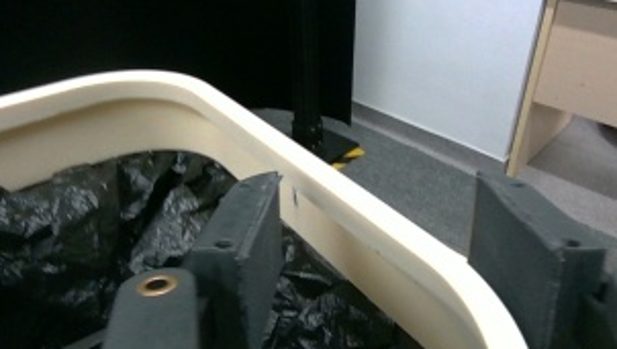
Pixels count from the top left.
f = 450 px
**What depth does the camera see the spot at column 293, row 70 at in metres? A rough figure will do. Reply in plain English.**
Looks like 1.7 m.

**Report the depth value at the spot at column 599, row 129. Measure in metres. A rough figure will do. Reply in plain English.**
It's about 1.8 m away.

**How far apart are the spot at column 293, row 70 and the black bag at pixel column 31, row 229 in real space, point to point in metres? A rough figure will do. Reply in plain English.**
I'd say 1.6 m.

